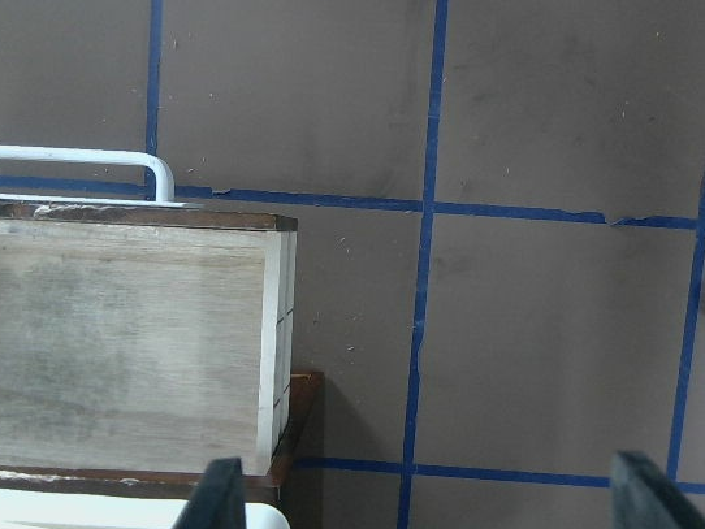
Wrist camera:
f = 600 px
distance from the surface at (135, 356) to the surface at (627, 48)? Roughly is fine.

Roughly 457 mm.

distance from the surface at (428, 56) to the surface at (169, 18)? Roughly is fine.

Roughly 223 mm.

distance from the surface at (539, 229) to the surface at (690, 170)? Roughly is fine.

Roughly 137 mm.

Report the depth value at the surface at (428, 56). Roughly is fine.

Roughly 506 mm.

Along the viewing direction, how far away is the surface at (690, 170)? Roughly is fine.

Roughly 504 mm.

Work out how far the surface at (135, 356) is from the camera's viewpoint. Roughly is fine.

Roughly 421 mm.

